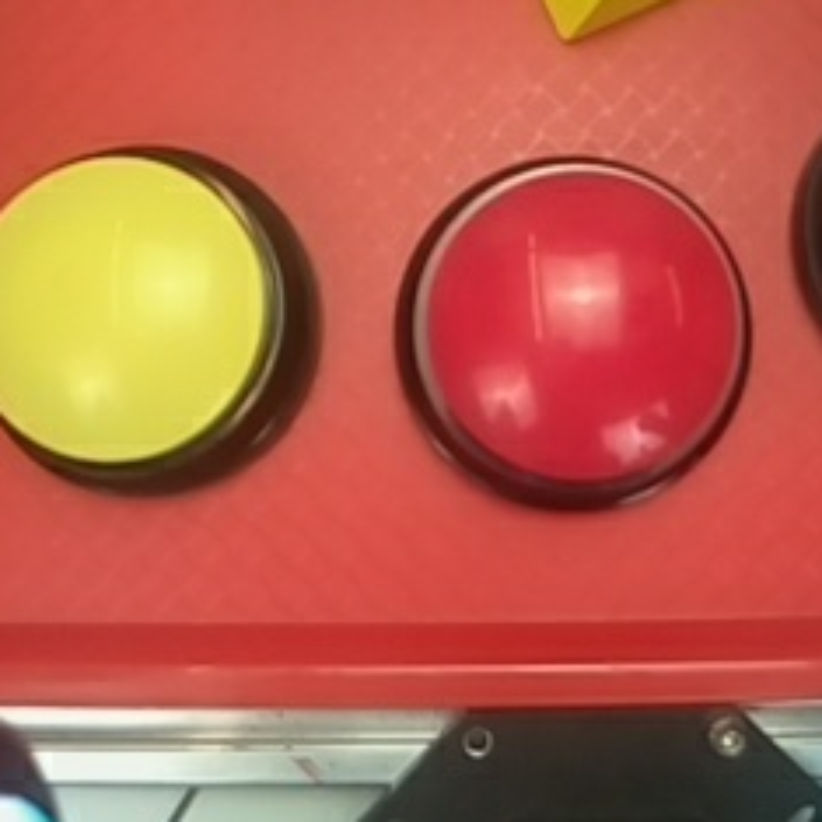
Of the yellow button at 131,316 and the red button at 575,330, how many sit further left in the photo than the red button at 575,330: none or one? Answer in JSON. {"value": "one"}
With x growing to the right, is centre_x minus the yellow button at 131,316's x greater than zero? Answer in JSON. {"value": "yes"}
Between the red button at 575,330 and the image centre, which has the smaller pixel x-coordinate, the object or the centre? Answer in JSON. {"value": "the centre"}
